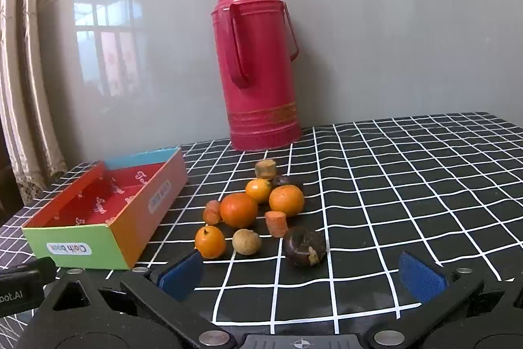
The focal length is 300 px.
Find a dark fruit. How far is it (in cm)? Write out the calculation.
Location: (303, 245)
Edges: (282, 240), (325, 254)
Size in pixels = √((325 − 282)² + (254 − 240)²) = 45 px
Actual size ≈ 3.9 cm
Depth = focal length × actual size ÷ size in pixels = 300 × 3.9 ÷ 45 = 26.0 cm
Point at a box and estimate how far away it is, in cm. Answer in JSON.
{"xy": [70, 234], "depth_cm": 24.1}
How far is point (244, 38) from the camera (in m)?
0.473
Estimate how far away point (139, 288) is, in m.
0.074
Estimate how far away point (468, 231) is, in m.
0.260
